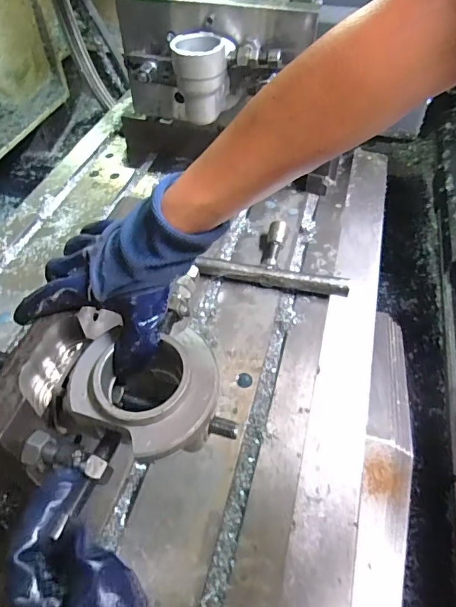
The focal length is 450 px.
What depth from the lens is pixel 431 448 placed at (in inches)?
36.58

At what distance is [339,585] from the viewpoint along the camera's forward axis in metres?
0.51

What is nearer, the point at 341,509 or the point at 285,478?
the point at 285,478

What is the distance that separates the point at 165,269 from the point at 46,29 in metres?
1.47

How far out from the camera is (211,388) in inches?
13.85

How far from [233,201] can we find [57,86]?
1.54m

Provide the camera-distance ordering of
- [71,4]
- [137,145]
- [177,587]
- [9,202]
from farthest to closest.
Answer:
[9,202] > [71,4] > [137,145] > [177,587]

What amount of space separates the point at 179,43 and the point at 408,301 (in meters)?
0.83

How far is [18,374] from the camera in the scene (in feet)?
1.13

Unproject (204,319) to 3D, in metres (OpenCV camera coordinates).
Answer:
(-0.032, 0.010, 0.613)

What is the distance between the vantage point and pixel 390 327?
96.0cm

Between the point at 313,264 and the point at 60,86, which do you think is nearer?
the point at 313,264

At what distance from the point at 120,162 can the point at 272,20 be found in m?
0.39

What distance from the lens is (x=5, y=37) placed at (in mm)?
1263

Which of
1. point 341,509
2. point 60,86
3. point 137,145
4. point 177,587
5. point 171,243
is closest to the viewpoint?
point 171,243

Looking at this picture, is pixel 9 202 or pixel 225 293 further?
pixel 9 202

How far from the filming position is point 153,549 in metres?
0.47

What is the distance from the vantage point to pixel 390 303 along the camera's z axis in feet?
3.71

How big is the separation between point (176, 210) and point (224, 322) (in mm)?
317

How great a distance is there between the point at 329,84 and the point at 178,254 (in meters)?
0.16

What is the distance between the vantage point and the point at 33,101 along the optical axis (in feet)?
4.68

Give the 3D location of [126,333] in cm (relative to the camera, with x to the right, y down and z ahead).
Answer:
(-7.9, 1.7, 35.2)

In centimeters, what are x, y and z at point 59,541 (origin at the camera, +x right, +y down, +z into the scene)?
(-11.2, 15.0, 32.2)
